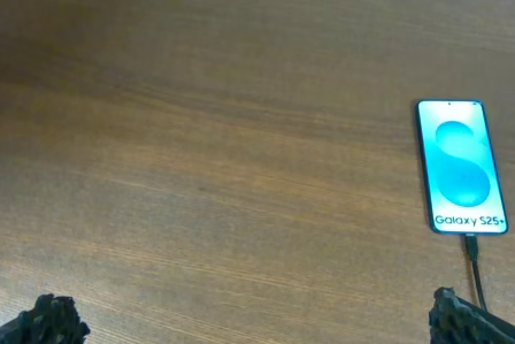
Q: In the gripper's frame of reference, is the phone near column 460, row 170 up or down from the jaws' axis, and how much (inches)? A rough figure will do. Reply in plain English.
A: The up/down offset of the phone near column 460, row 170 from the tool axis, in the gripper's frame, is 4 in down.
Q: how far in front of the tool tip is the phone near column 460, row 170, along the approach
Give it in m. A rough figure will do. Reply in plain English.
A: Moving straight along its axis, the tool tip reaches the level of the phone near column 460, row 170 after 0.29 m.
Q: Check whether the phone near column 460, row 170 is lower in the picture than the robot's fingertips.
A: No.
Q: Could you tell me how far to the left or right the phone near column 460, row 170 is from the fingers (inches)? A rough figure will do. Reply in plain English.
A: Seen from the wrist camera, the phone near column 460, row 170 is offset from the fingertips by 9 in to the right.
